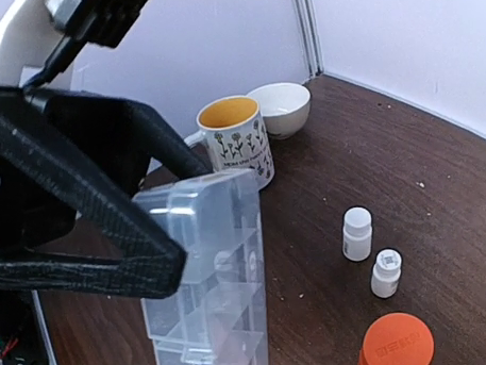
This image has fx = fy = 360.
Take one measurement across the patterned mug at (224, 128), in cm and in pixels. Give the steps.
Real size: about 11.2 cm
Edges: (198, 115), (270, 153)
Size in the image = sqrt((270 - 198)^2 + (153 - 115)^2) = 81 px
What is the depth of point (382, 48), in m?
0.567
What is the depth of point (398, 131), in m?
0.512
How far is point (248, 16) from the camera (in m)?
0.641
